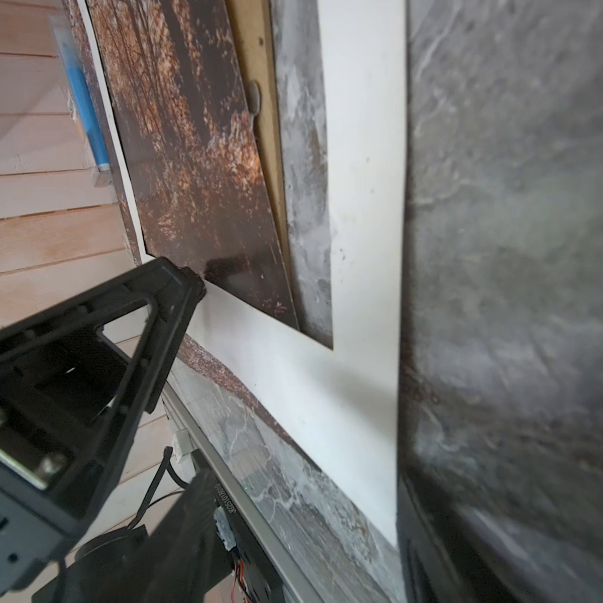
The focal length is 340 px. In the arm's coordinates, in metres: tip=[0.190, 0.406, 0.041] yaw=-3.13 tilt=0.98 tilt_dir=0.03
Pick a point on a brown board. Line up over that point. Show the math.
Brown board: at (184, 124)
Spot straight below the gripper: (365, 442)
Error right in the image ≈ -0.118 m
Error up in the image ≈ 0.082 m
Image right, in the arm's axes = (cos(yaw), sin(yaw)) = (cos(-3.13), sin(-3.13)) = (-1.000, -0.012)
Image up, in the arm's axes = (-sin(yaw), cos(yaw)) = (0.012, -1.000)
Move = error right * image right + error up * image up = -0.118 * (-1.000, -0.012) + 0.082 * (0.012, -1.000) = (0.119, -0.081) m
Goal = tip + move = (0.190, 0.406) + (0.119, -0.081) = (0.309, 0.325) m
Distance to move = sqrt(0.119^2 + (-0.081)^2) = 0.144 m
Lined up before the move (within 0.02 m)? 0.144 >= 0.02, so no
